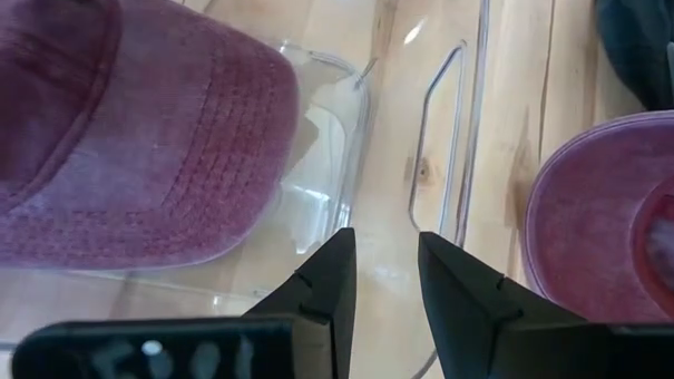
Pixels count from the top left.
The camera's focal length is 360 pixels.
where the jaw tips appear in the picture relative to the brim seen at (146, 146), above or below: below
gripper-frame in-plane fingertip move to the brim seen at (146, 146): 9.4 cm to the left, 2.1 cm up
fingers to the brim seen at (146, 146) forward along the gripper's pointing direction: 4.0 cm
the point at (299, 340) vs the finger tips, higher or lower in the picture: lower
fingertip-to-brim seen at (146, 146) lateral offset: 9.4 cm to the left
